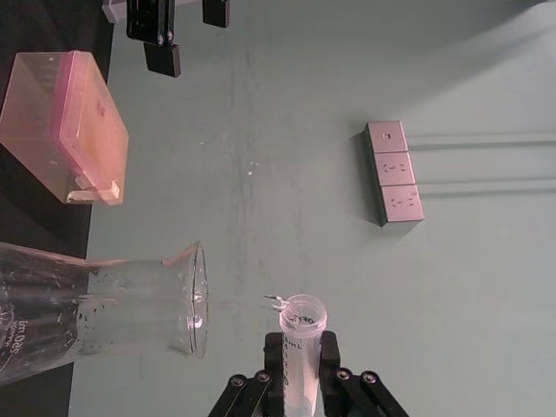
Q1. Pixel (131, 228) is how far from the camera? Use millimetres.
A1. Somewhere near 788 millimetres.

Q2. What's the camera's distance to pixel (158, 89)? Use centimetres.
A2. Approximately 91.7 centimetres.

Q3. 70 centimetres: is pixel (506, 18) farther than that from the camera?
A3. Yes.

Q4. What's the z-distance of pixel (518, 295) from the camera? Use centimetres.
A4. Its depth is about 79.7 centimetres.

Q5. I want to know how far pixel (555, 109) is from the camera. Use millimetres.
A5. The depth is 983 millimetres.

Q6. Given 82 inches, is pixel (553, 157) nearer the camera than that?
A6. Yes.

